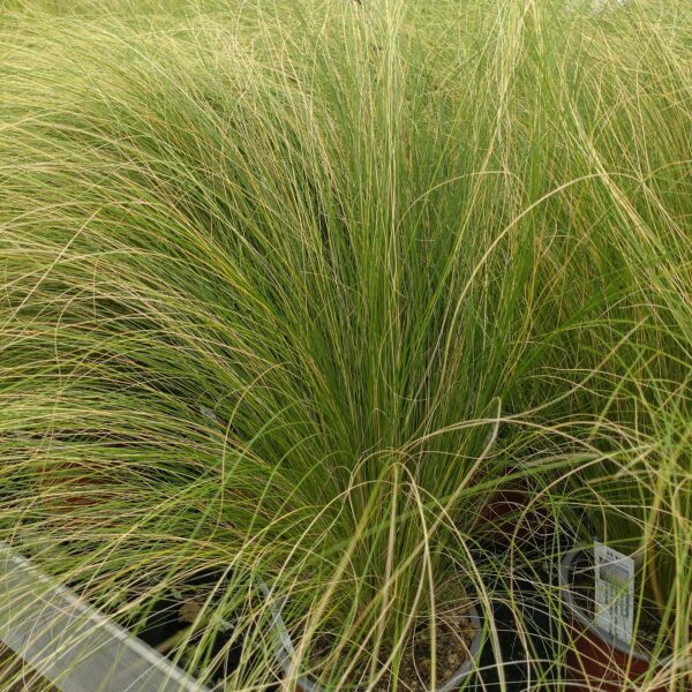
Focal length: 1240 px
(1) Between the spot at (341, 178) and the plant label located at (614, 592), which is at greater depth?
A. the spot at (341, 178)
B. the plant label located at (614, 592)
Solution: A
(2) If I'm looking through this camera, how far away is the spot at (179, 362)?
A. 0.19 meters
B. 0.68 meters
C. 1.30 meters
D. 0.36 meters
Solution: C
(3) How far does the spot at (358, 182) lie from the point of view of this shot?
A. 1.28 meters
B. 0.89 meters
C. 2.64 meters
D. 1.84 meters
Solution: A
